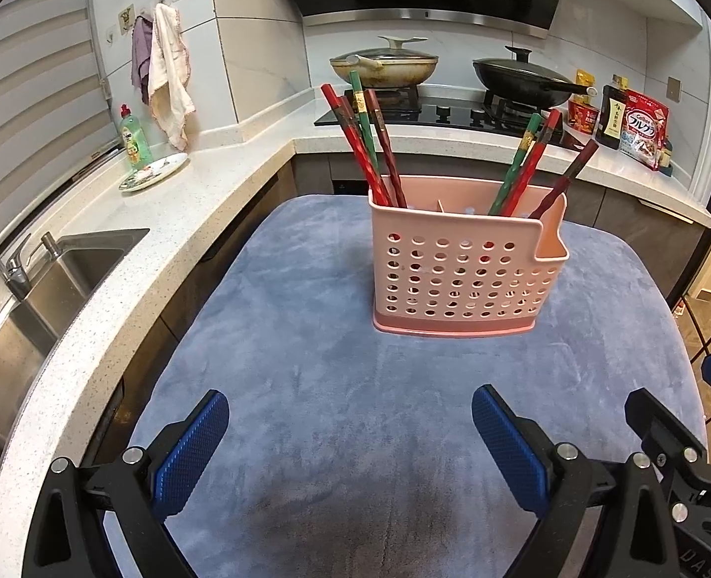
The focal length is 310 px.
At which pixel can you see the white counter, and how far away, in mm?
(188, 216), 421 mm

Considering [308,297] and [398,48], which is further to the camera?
[398,48]

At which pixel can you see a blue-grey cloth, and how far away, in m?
(347,375), 0.281 m

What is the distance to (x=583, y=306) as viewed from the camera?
1.043ft

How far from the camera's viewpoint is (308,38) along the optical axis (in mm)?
888

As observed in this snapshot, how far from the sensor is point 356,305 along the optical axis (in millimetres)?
343

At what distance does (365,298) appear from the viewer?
1.145 ft

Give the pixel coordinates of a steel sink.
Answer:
(29, 326)

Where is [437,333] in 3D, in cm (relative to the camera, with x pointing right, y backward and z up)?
(8.5, -30.5, -4.6)

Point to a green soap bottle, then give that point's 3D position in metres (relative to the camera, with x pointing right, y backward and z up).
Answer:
(134, 139), at (-0.638, -0.641, 0.445)

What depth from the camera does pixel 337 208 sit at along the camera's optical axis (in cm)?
49.8

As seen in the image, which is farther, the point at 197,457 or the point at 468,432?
the point at 468,432

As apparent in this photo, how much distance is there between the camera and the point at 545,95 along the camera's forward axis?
580 mm

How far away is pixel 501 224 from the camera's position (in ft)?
0.680

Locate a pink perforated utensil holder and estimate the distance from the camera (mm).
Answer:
(466, 266), 241 mm

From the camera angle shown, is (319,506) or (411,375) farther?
(411,375)

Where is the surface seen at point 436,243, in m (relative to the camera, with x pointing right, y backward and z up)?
(0.063, -0.230, 0.035)

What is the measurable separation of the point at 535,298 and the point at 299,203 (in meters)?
0.409

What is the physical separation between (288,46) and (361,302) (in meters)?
0.993

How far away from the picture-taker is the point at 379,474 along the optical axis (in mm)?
213

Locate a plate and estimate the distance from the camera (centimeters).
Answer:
(153, 173), 61.6 centimeters

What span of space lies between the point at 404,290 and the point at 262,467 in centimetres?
20.1

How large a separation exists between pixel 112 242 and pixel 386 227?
491mm
